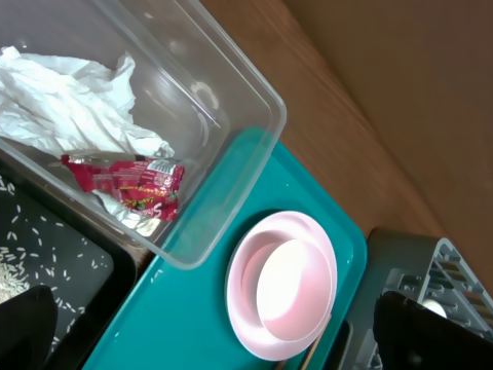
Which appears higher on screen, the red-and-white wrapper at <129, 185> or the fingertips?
the red-and-white wrapper at <129, 185>

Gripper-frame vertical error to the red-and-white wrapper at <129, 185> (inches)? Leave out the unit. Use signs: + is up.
-2.3

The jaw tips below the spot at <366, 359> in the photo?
no

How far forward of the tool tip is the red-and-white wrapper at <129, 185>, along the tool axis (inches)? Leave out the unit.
7.7

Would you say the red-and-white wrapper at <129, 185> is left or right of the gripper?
left

